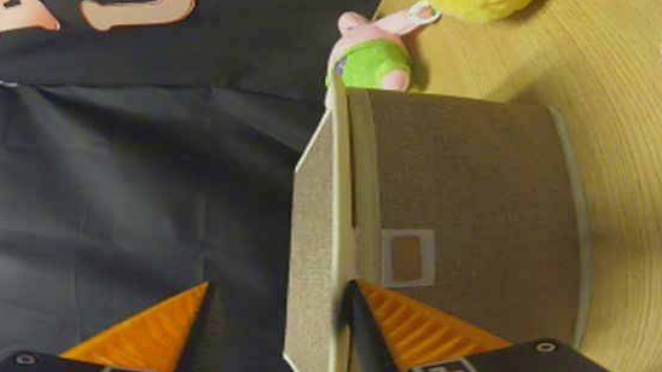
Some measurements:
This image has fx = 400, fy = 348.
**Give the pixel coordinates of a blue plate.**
blue plate not found

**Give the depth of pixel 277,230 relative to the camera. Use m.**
1.114

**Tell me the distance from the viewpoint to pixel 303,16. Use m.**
0.831

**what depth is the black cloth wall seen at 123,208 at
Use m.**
0.997

